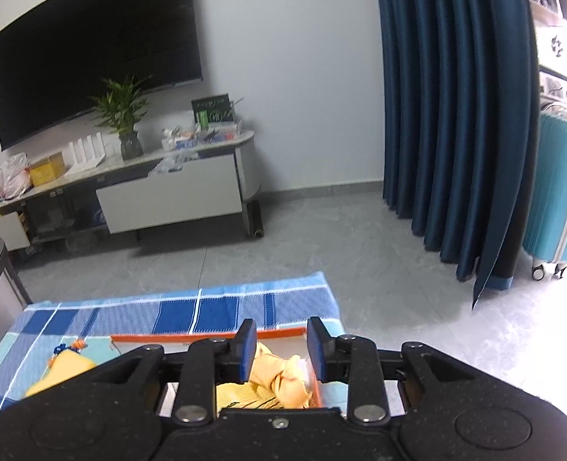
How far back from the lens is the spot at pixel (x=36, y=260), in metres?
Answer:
approx. 1.43 metres
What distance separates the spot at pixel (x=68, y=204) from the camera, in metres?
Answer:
approx. 1.28 metres
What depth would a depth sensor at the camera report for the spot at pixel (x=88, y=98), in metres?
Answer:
approx. 1.25 metres
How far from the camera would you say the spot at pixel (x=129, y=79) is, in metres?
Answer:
approx. 1.23 metres
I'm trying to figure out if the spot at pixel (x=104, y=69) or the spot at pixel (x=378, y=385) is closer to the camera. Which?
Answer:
the spot at pixel (x=378, y=385)
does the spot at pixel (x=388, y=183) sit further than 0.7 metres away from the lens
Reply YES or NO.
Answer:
YES
